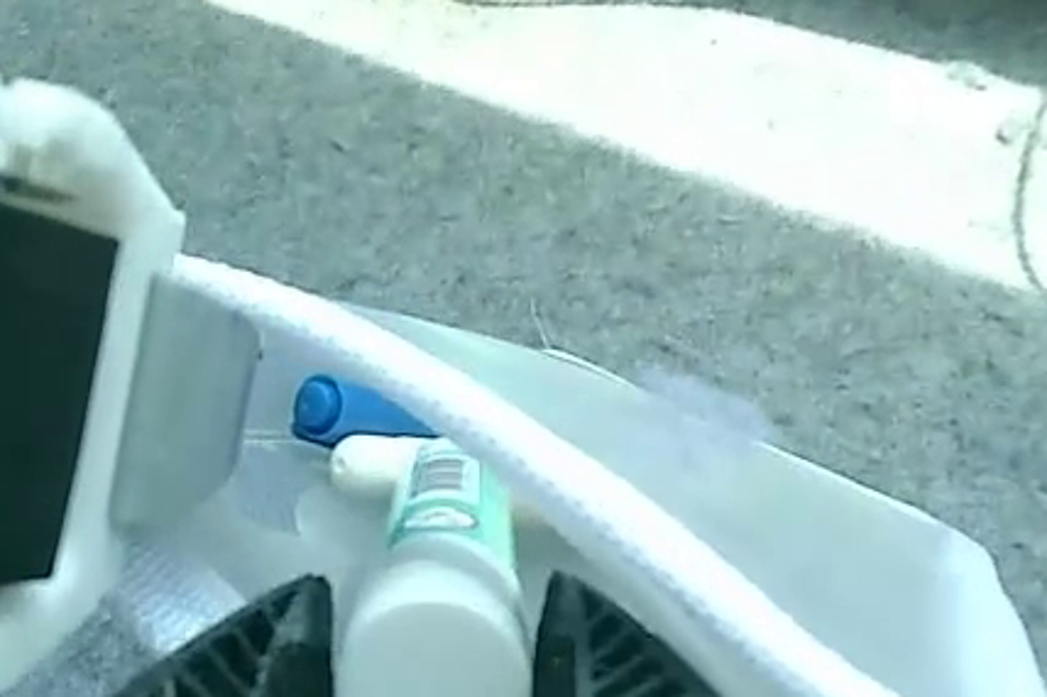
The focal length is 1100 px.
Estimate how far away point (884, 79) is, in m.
0.34
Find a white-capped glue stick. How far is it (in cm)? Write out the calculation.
Pixel: (434, 668)
Edge pixels: (353, 607), (521, 614)
Size in the image = √((521 - 353)² + (614 - 607)²) = 168 px
True size ≈ 1.9 cm
Distance = focal length × true size / size in the image = 1100 × 1.9 / 168 = 12.4 cm
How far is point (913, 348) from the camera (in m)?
0.30
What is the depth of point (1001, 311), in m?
0.30
